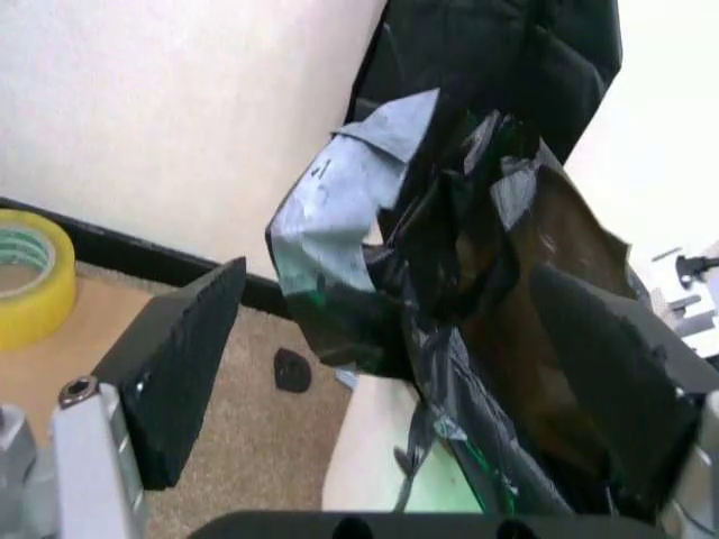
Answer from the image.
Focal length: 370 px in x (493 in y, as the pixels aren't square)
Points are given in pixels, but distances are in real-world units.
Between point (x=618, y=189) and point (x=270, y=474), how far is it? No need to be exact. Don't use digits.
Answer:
Sixty-two centimetres.
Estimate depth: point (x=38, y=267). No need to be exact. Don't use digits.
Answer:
Forty-one centimetres.
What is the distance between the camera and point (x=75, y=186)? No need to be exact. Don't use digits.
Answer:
Forty-eight centimetres.
